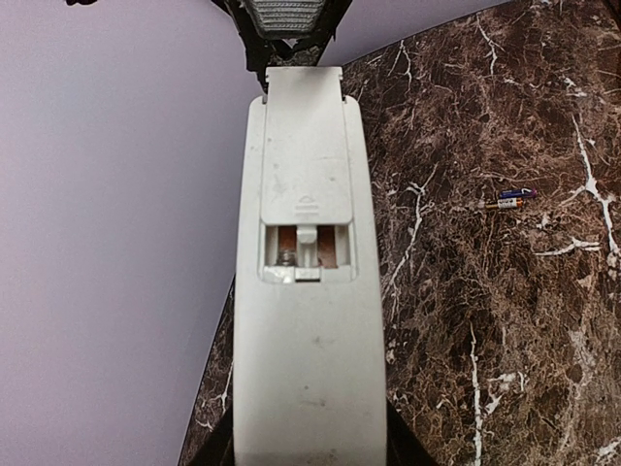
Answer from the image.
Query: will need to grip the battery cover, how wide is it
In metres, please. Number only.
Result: 0.024
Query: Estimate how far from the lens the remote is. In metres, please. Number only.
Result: 0.070
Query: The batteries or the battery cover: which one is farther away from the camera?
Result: batteries
